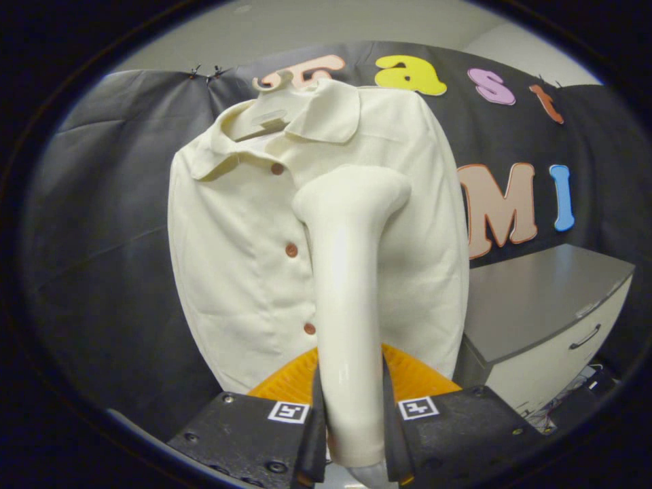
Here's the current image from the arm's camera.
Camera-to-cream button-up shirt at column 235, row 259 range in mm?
Maybe 247 millimeters.

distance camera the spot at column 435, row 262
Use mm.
The spot at column 435, row 262 sits about 209 millimeters away.

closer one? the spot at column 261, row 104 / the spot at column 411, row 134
The spot at column 411, row 134 is closest.

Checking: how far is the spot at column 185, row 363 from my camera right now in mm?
Somewhere near 360 millimeters.

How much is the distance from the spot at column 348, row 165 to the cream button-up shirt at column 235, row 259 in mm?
Approximately 174 millimeters.

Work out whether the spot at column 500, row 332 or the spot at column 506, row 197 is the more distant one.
It's the spot at column 506, row 197.

